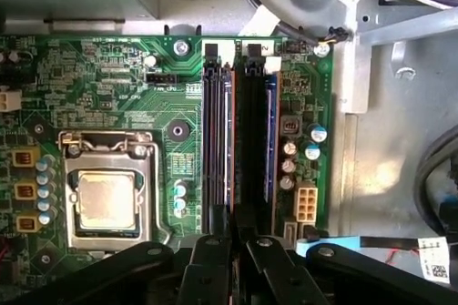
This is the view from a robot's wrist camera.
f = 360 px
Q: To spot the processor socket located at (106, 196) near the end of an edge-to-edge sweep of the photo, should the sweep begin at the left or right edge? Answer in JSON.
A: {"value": "right"}
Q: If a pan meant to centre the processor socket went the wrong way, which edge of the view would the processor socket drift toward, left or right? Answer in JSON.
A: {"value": "left"}
